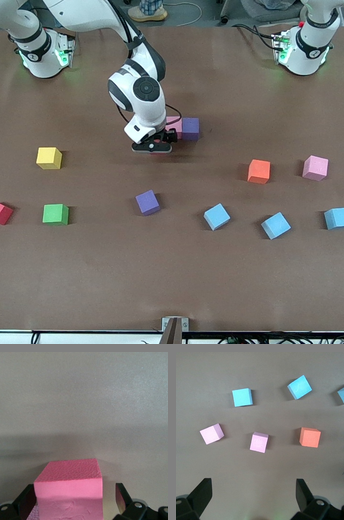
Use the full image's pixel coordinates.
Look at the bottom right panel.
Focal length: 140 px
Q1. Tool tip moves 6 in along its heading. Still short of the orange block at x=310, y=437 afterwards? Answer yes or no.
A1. yes

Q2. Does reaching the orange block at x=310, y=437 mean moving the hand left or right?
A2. Easy: right.

